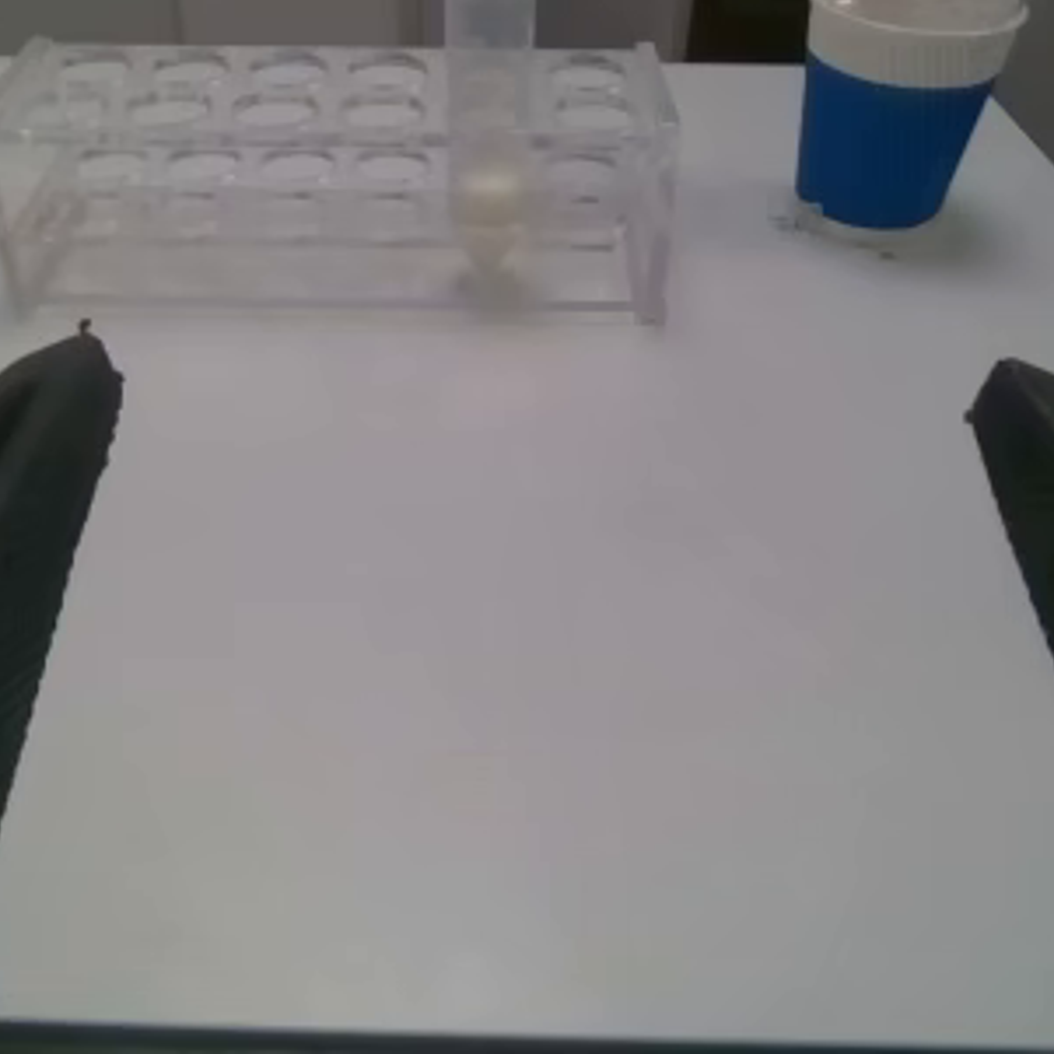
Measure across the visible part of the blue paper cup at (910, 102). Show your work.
Actual span ≈ 6.3 cm
Edges: (806, 95), (980, 107)
Span in the image = √((980 − 806)² + (107 − 95)²) = 174 px
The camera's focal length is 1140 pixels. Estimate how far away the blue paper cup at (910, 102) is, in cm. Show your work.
Distance from the camera = focal length × actual span / span in the image = 1140 × 6.3 / 174 = 41.3 cm
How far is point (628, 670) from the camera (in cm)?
29.2
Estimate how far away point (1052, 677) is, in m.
0.290
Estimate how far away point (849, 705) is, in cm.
28.4
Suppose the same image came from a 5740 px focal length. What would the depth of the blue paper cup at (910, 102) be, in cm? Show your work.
Distance from the camera = focal length × actual span / span in the image = 5740 × 6.3 / 174 = 207.8 cm
